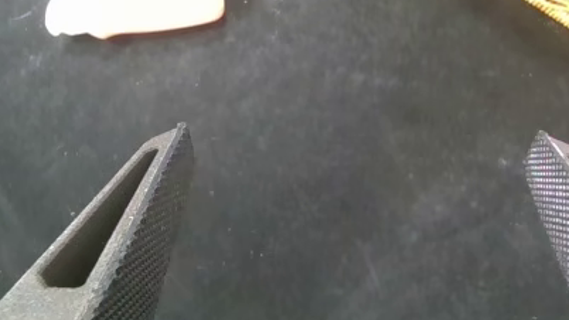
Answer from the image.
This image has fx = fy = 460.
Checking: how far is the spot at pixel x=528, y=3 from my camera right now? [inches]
11.1

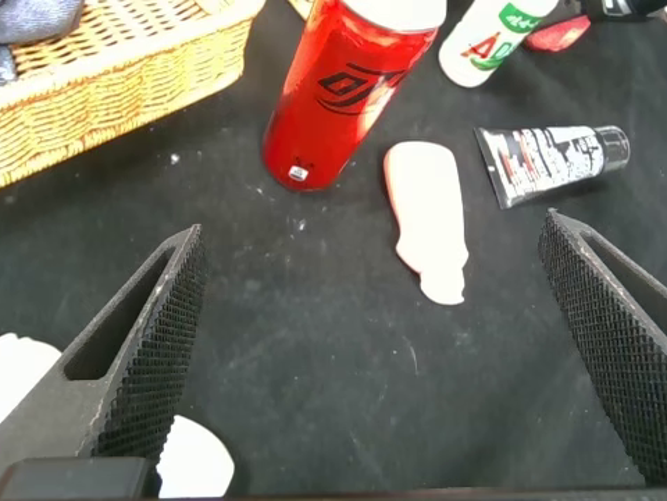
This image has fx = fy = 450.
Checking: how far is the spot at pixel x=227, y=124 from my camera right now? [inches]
11.9

